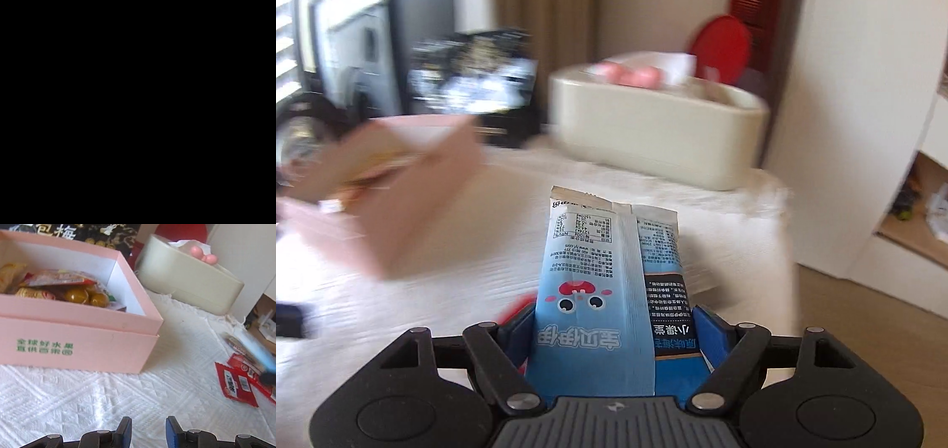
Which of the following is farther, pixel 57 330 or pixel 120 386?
pixel 120 386

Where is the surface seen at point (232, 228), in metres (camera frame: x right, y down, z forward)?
(0.423, -0.512, 0.897)

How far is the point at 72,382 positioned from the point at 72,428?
1.78 inches

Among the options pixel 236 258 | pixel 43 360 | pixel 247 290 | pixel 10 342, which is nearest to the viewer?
pixel 10 342

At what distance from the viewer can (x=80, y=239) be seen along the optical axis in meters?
0.366

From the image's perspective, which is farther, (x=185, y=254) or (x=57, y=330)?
(x=185, y=254)

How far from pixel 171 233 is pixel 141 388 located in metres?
0.659

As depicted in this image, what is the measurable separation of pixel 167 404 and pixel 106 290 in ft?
0.576

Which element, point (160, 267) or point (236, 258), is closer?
point (160, 267)

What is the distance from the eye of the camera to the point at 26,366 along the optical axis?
0.179 meters

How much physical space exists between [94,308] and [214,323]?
33.7 cm

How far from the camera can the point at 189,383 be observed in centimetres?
25.3

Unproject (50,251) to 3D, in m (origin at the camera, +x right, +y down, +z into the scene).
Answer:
(-0.127, -0.128, 0.299)

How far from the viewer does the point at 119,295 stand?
0.304 metres

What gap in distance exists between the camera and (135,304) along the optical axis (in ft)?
0.827

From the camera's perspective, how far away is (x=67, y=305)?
0.160 metres

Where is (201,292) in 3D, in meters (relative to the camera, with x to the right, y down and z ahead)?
(0.131, -0.093, 0.451)

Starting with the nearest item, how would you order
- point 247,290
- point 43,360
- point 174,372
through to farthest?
1. point 43,360
2. point 174,372
3. point 247,290

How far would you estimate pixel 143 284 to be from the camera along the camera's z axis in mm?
444

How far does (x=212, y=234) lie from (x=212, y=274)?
633mm

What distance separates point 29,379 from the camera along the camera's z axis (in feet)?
0.564

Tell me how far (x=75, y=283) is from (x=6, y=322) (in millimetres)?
108

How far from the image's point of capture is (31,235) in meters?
0.275
